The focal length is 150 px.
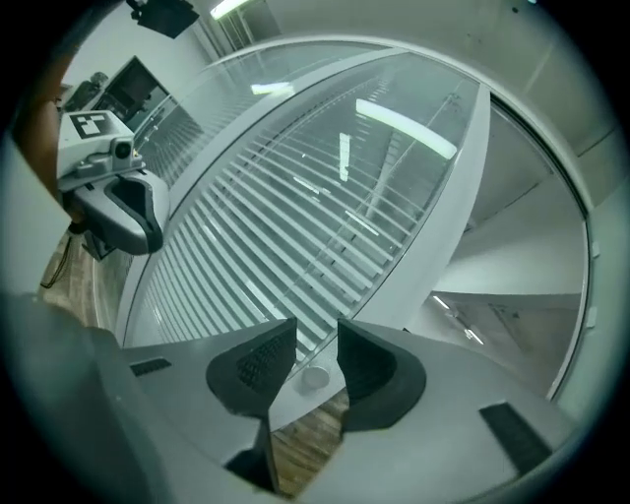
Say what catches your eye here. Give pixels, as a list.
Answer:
- small white round knob [312,377]
- slats [295,216]

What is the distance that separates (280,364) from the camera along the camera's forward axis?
0.286ft

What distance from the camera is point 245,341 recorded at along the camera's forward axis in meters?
0.07

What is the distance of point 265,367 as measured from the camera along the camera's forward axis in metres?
0.07

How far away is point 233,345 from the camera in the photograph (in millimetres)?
62

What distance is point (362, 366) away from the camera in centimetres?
8.3
